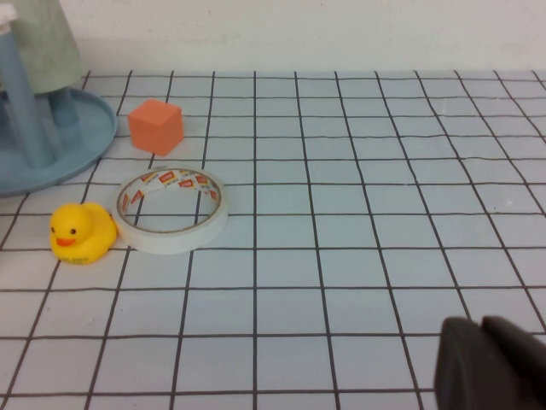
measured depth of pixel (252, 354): 34 centimetres
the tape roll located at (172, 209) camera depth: 45 centimetres
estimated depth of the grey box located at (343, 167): not in the image
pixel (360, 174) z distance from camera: 50 centimetres
